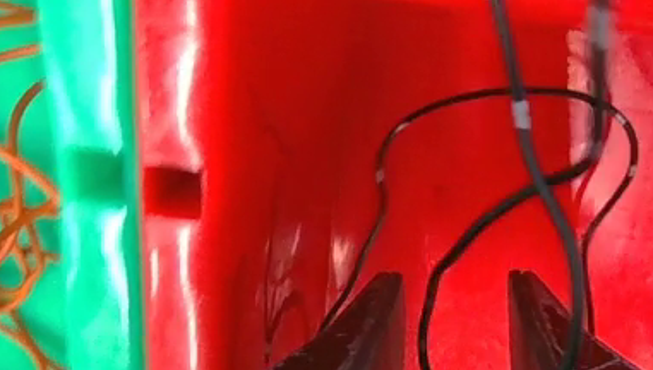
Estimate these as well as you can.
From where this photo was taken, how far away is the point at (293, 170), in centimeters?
12.4 cm
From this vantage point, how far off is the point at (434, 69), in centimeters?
15.6 cm
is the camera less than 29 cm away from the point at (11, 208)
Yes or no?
yes
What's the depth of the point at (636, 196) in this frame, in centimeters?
15.7 cm
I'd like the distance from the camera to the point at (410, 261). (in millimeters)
173 mm
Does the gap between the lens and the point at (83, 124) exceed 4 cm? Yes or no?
yes
